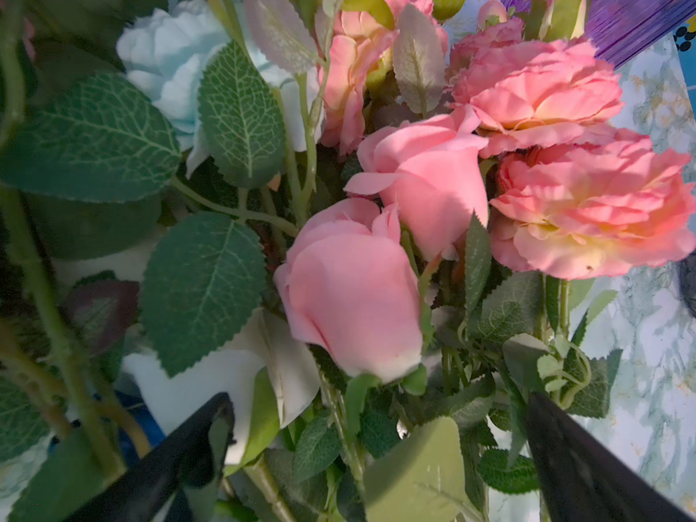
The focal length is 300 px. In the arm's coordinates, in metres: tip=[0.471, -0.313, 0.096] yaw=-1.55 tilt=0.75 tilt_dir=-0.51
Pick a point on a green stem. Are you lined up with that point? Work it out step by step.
Green stem: pixel (250, 215)
Spot straight below the gripper: (370, 405)
Error right in the picture ≈ -0.039 m
Error up in the picture ≈ 0.059 m
Picture right, in the arm's axes = (cos(yaw), sin(yaw)) = (cos(-1.55), sin(-1.55)) = (0.021, -1.000)
Picture up, in the arm's axes = (-sin(yaw), cos(yaw)) = (1.000, 0.021)
Move = error right · picture right + error up · picture up = -0.039 · (0.021, -1.000) + 0.059 · (1.000, 0.021) = (0.058, 0.040) m
New position = tip + move = (0.471, -0.313) + (0.058, 0.040) = (0.529, -0.273) m
Length of the move = √(0.058² + 0.040²) = 0.070 m
Lined up (within 0.02 m)? 0.070 ≥ 0.02, so no
